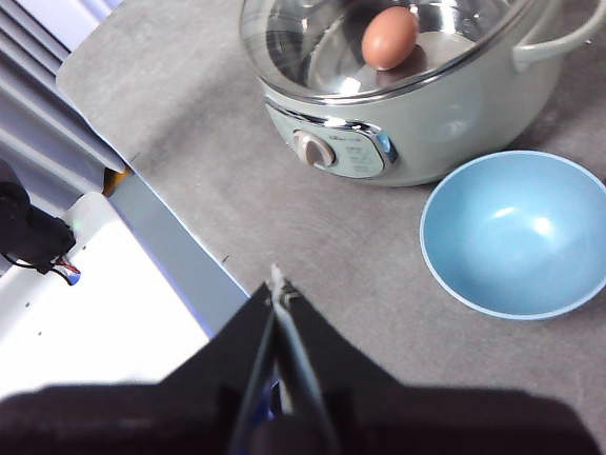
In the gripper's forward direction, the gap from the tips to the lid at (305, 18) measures 36.8 centimetres.
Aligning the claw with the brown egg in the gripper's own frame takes 9.4 centimetres to the right and 5.5 centimetres up.
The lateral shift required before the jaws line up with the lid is 2.7 centimetres to the right.
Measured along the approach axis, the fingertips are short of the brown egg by 30.4 centimetres.
